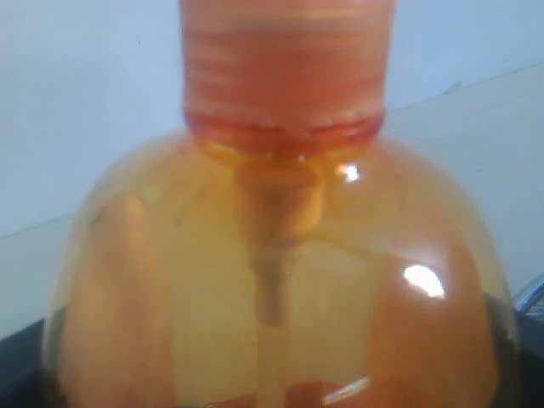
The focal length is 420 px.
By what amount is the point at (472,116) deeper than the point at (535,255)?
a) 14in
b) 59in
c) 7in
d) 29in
c)
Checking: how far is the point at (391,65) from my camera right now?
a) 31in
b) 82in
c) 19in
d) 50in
c)
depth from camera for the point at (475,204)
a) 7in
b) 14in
b)
